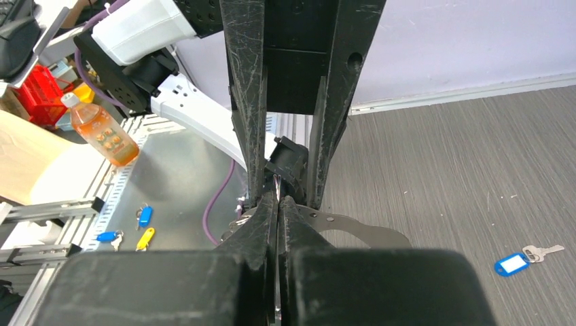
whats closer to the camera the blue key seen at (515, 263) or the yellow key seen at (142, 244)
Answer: The blue key.
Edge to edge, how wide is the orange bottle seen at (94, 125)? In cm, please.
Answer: 7.9 cm.
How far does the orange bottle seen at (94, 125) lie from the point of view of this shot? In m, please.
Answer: 0.655 m.
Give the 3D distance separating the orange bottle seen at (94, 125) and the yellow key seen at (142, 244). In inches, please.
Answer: 11.6 in.
